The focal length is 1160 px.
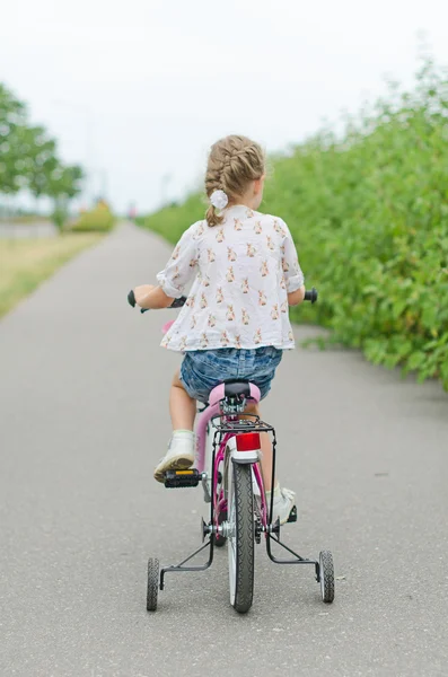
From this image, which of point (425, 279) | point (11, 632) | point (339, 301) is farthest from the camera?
point (339, 301)

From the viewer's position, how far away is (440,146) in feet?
29.5

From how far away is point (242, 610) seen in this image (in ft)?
13.3

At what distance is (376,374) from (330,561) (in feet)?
19.0

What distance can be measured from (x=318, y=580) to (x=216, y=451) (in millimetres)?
606

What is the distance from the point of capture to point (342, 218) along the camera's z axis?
11922 millimetres

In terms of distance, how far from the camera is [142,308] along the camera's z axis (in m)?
4.39

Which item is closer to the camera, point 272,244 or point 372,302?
point 272,244

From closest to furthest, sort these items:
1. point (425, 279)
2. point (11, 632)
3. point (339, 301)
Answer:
1. point (11, 632)
2. point (425, 279)
3. point (339, 301)

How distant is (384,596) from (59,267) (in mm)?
24785

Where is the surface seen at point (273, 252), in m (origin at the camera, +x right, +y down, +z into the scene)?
(0.18, -0.32, 4.25)

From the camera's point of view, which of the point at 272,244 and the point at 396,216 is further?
the point at 396,216

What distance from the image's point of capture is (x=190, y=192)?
3447cm

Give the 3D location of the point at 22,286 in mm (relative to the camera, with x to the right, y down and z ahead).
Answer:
(-3602, -936, 20703)

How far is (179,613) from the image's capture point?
4.15 meters

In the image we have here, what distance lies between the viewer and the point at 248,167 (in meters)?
4.16

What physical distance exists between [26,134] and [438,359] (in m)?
33.9

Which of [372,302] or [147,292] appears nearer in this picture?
[147,292]

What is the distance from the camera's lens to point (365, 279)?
1003 centimetres

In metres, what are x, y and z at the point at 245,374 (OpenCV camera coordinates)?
(0.08, 0.13, 4.21)

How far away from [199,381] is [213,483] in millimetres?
377

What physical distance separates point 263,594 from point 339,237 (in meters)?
6.84

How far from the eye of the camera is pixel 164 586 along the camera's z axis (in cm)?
445
